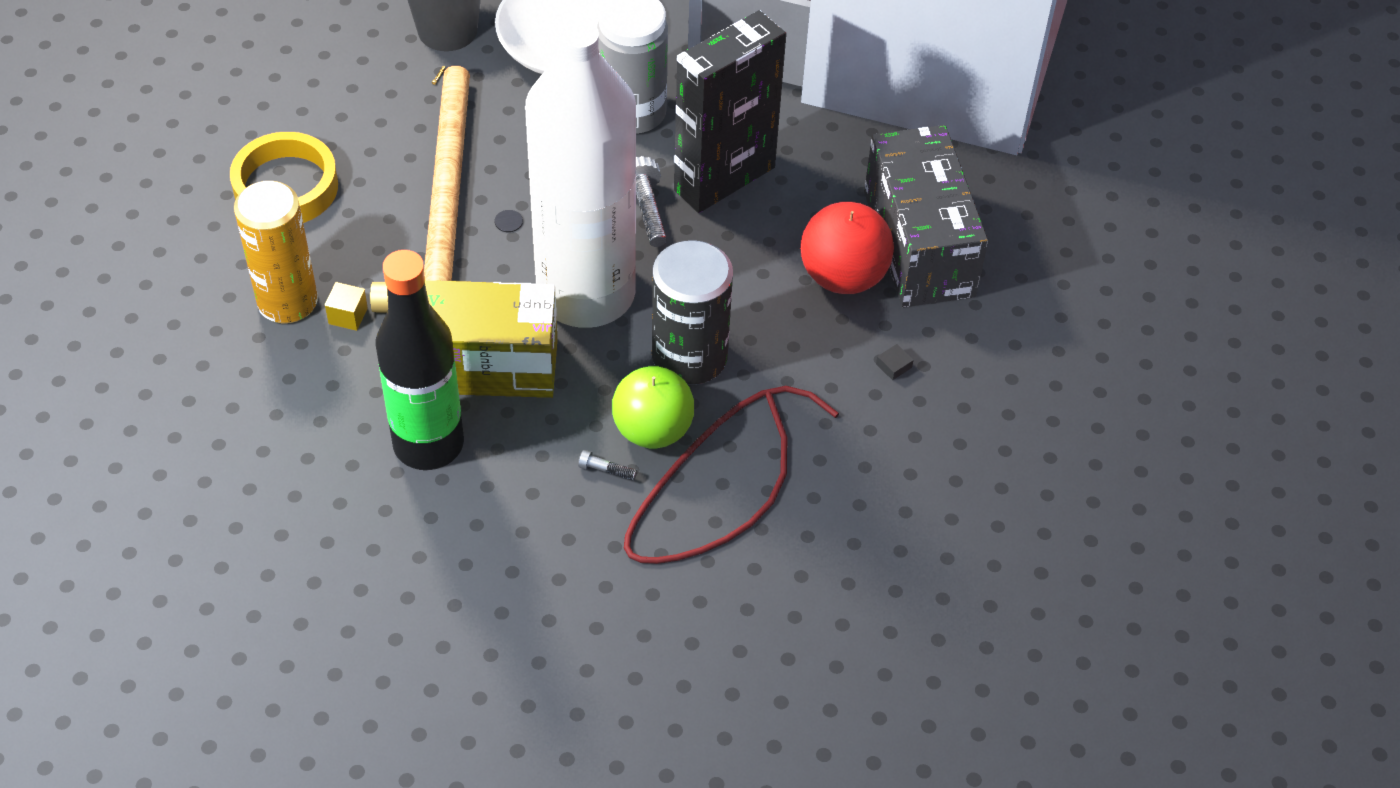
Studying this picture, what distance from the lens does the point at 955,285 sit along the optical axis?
1.783m

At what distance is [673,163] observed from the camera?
6.195ft

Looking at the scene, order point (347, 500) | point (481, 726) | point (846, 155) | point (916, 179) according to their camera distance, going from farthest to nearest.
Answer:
point (846, 155)
point (916, 179)
point (347, 500)
point (481, 726)

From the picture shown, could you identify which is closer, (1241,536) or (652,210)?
(1241,536)

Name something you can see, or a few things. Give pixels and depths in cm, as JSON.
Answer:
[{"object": "can", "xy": [691, 310], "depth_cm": 164.9}, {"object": "box", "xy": [500, 335], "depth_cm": 166.9}]

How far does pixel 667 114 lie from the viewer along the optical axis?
192.5 cm

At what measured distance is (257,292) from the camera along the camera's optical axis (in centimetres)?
173.8

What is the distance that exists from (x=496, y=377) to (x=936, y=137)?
0.453m

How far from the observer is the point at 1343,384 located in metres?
1.758

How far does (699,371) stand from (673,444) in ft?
0.222

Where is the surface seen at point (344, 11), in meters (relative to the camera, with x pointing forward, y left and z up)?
(1.995, 0.352, 0.378)

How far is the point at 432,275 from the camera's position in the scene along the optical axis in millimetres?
1769

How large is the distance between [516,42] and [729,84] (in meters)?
0.307

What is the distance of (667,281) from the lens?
1.648 metres

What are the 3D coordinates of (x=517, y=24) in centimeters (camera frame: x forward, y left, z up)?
(197.3, 17.9, 36.2)

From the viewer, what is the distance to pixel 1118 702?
157.0cm

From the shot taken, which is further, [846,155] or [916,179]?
[846,155]

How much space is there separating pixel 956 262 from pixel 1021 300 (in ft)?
0.280
